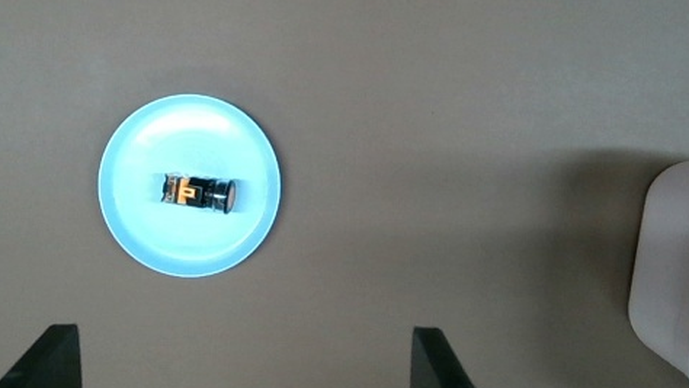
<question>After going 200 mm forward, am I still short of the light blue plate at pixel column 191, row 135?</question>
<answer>Yep</answer>
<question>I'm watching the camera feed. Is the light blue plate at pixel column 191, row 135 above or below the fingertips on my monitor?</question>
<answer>Above</answer>
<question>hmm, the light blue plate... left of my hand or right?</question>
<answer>Left</answer>
